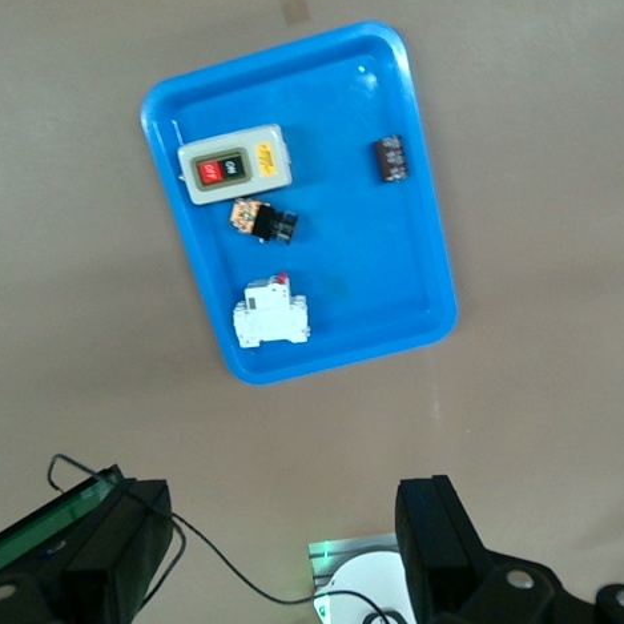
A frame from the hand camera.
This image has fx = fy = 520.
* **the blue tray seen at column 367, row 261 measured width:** 26.2 cm
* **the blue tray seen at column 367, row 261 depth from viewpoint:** 57.2 cm
